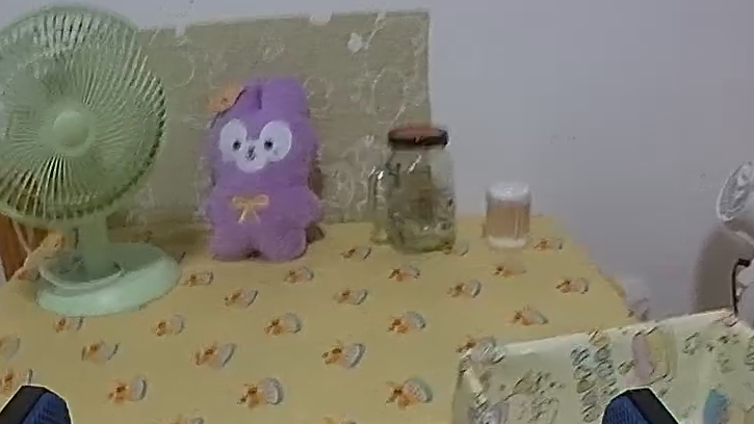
Input: To get the plush seen at (261, 140) sliding toward the green desk fan seen at (58, 99), which side of it do I hit, right or left, camera view?
Output: Right.
Input: Suppose the robot spins its wrist half a turn around the camera's viewing axis. Would the plush seen at (261, 140) then appear left or right of the green desk fan seen at (58, 99)?
Output: Left.
